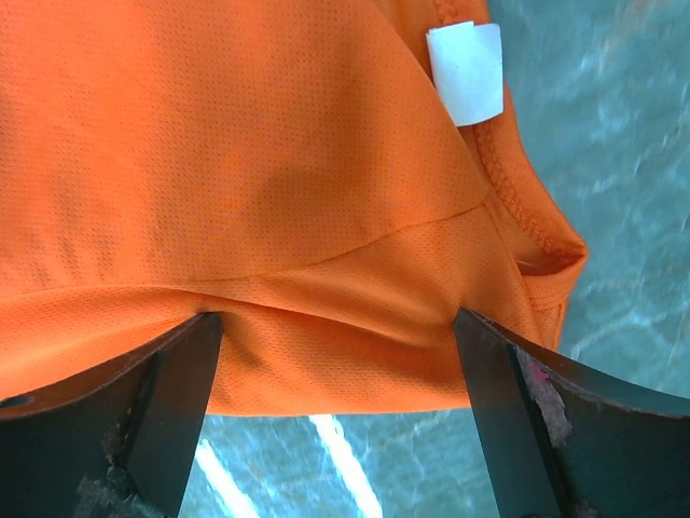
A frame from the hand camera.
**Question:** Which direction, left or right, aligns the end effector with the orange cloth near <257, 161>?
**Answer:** Left.

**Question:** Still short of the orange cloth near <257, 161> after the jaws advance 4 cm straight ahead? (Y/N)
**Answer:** N.

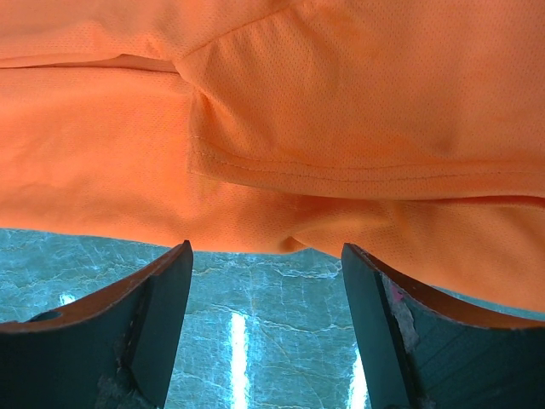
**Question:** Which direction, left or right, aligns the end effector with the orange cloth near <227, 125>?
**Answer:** Left.

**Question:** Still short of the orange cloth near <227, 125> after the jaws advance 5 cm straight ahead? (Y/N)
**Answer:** N.

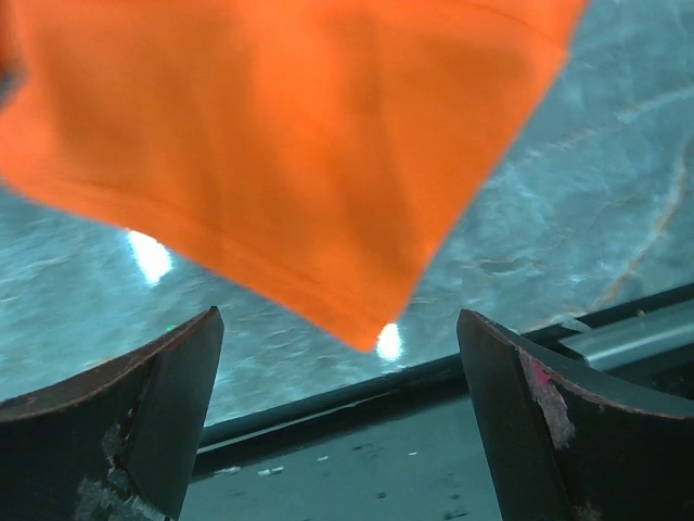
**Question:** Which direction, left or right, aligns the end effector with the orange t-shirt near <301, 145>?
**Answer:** Left.

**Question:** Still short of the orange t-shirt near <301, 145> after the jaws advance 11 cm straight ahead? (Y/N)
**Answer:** N.

